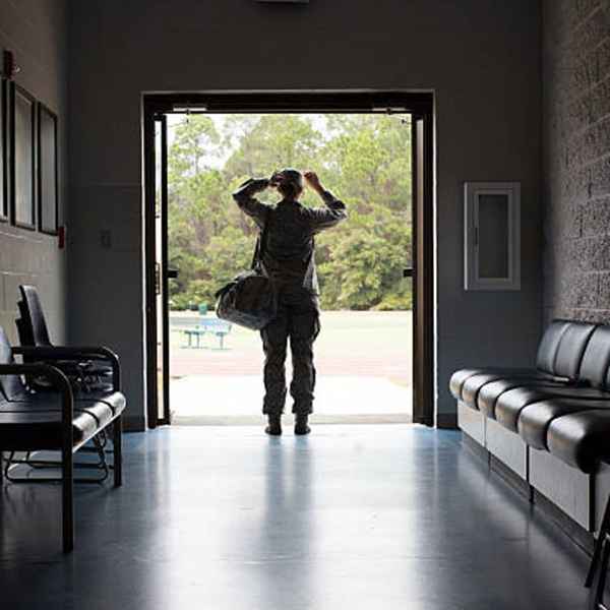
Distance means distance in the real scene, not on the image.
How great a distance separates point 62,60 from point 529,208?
11.3 feet

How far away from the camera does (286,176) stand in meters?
7.60

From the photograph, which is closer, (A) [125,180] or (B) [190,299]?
(A) [125,180]

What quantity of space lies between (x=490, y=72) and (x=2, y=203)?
3691mm

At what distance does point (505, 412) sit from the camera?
497 centimetres

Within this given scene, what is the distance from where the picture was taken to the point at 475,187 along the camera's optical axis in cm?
772

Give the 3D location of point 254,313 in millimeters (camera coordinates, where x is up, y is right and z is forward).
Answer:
(-59, -341, 7402)

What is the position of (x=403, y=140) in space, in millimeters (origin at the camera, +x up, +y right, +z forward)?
(1640, 980, 10898)

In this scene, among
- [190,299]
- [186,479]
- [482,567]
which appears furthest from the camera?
[190,299]

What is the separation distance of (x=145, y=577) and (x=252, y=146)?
7.16m

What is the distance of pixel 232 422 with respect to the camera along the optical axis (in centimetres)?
807

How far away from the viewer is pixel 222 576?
3.68m

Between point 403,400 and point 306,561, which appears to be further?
point 403,400

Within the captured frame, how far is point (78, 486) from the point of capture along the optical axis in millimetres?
5422

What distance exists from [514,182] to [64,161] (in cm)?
317

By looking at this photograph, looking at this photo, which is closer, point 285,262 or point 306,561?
point 306,561

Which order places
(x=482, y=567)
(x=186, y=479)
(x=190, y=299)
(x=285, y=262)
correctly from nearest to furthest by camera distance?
(x=482, y=567) < (x=186, y=479) < (x=285, y=262) < (x=190, y=299)

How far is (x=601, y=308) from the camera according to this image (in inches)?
246

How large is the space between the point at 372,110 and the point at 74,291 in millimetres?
2498

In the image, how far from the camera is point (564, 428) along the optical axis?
13.3 feet

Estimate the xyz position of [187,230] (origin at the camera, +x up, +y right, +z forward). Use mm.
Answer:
(665, -1045, 9711)

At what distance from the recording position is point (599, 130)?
6.24 m

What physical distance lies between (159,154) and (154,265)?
821 millimetres
